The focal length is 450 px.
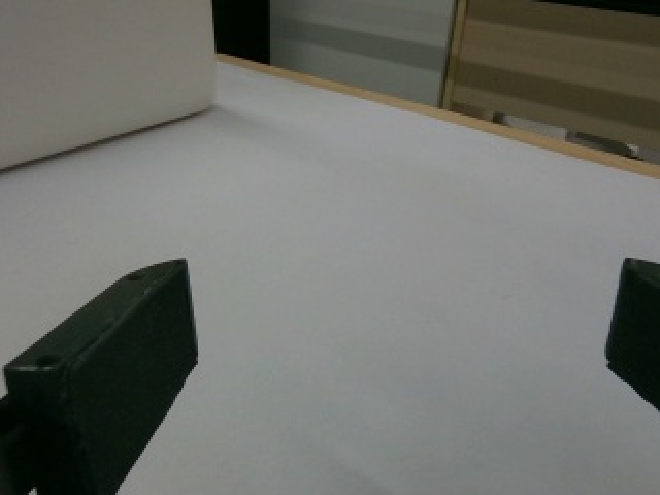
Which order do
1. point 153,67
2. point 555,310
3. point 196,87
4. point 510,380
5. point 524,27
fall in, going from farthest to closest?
point 524,27
point 196,87
point 153,67
point 555,310
point 510,380

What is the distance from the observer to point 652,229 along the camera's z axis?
280 mm

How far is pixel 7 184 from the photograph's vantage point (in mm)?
310

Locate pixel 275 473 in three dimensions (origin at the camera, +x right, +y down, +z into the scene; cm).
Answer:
(-1.8, 7.5, 15.0)

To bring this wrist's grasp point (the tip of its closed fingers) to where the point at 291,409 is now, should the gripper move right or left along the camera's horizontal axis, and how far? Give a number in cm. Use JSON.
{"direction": "left", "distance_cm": 3.1}

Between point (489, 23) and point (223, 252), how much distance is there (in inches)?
54.04

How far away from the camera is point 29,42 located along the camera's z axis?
297 mm

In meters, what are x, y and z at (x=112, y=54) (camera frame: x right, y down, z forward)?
(-0.158, -0.141, 0.338)

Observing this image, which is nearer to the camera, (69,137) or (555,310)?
(555,310)

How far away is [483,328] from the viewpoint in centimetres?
20.6

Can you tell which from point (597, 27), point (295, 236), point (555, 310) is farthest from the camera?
point (597, 27)

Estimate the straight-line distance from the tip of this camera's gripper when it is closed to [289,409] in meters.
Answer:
0.087

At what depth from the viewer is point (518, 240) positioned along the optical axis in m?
0.268

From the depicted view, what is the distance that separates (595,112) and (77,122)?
135.4 centimetres

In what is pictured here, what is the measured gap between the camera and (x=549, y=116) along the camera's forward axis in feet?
4.374

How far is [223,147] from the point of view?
0.369 metres

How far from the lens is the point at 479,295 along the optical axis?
0.225 metres

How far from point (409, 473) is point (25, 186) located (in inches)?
11.76

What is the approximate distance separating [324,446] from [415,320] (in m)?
0.076

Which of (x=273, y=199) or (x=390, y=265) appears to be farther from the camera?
(x=273, y=199)

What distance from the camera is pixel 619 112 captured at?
3.965 ft

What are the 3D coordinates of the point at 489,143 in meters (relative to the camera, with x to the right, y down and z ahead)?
(0.146, -0.095, 0.397)

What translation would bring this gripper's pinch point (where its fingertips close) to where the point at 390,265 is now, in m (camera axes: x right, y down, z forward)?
(0.017, 0.003, 0.134)

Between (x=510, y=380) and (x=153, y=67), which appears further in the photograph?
(x=153, y=67)

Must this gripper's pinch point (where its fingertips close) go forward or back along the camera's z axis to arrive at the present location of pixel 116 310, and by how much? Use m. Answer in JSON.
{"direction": "back", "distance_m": 0.038}

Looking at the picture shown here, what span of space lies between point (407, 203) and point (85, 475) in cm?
26.0

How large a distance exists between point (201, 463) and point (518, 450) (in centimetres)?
11.1
